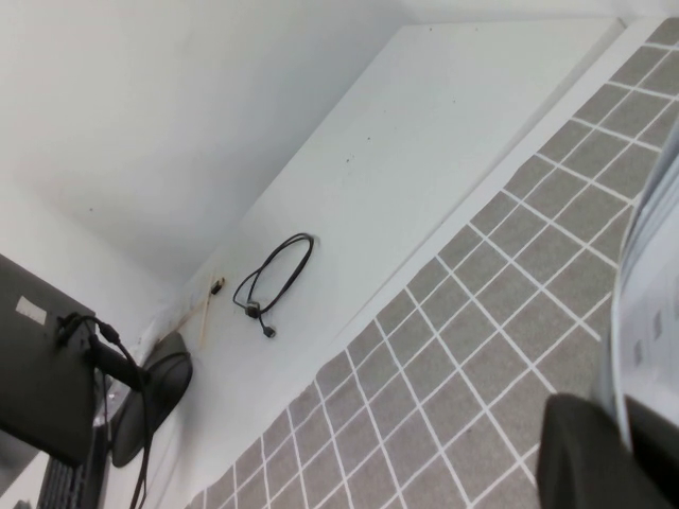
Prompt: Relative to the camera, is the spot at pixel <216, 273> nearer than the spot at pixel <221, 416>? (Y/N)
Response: N

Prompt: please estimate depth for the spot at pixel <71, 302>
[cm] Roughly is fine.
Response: Roughly 102 cm

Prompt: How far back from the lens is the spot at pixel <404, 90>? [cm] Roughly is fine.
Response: Roughly 90 cm

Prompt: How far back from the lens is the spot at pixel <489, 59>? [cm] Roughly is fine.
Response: Roughly 74 cm

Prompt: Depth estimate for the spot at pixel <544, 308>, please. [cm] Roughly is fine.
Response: Roughly 42 cm

